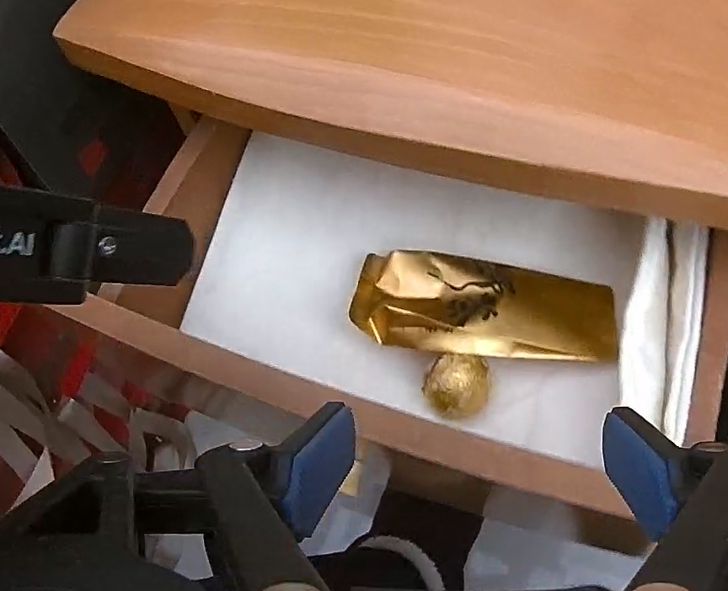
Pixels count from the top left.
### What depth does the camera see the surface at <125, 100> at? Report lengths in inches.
Approx. 17.5 in.

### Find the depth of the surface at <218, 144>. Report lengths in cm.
Approx. 37.1 cm.

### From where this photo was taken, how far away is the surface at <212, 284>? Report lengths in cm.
Approx. 38.4 cm.

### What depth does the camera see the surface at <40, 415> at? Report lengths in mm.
Approx. 442 mm.

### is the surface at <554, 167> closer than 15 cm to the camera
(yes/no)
No.

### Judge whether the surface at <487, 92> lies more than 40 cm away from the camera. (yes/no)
No.

